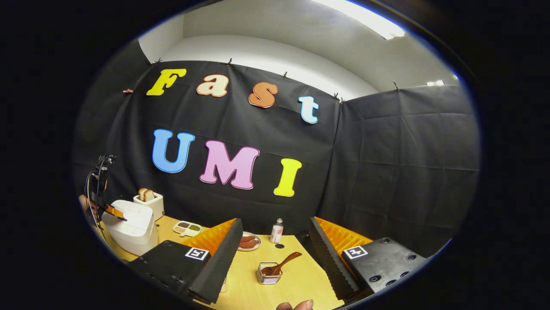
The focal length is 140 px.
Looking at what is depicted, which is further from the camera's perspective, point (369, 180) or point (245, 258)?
point (369, 180)

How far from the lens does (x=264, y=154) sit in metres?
0.94

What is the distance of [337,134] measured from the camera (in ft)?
3.77

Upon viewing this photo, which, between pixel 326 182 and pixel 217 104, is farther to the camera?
pixel 326 182

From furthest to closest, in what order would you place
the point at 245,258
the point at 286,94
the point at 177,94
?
the point at 286,94
the point at 177,94
the point at 245,258

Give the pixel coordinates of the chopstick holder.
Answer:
(267, 275)

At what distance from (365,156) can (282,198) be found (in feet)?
2.27

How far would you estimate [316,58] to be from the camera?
1.32m

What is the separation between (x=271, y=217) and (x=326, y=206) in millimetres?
448

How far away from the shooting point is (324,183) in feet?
3.50

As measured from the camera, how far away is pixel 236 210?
0.85 metres

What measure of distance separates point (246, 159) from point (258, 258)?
2.229ft

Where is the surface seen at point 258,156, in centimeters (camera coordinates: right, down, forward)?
(-11.3, -0.8, 92.3)

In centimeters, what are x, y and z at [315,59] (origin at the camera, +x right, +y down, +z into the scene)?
(52.1, -145.7, 131.2)

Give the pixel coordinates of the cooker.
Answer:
[129, 224]

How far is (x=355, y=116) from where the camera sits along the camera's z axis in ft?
3.31

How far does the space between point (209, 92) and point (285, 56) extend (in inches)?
39.83

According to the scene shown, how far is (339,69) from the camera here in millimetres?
1404

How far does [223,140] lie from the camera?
2.829 feet
